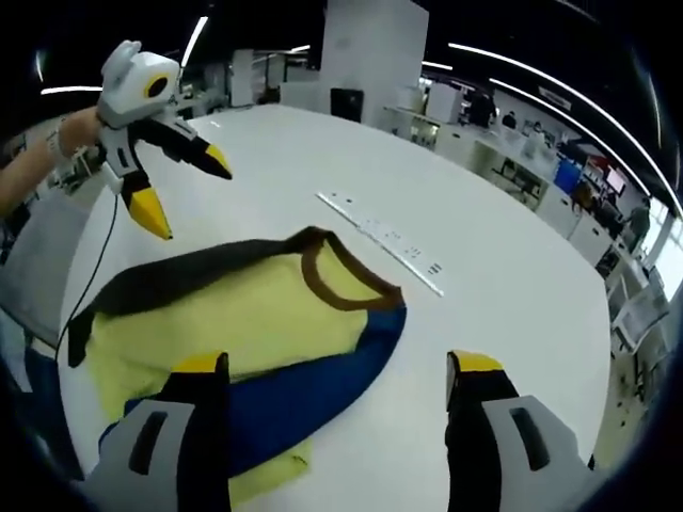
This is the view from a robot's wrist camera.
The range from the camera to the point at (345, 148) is 25.8 inches.
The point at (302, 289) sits 10.2 inches from the camera.
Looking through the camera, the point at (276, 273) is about 10.6 inches away.
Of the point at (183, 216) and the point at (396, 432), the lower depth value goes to the point at (396, 432).
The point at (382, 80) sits 82.2 inches from the camera.
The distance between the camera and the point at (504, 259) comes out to 13.4 inches.
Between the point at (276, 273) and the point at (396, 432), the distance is 8.7 inches.
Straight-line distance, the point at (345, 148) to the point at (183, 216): 20.1 inches.
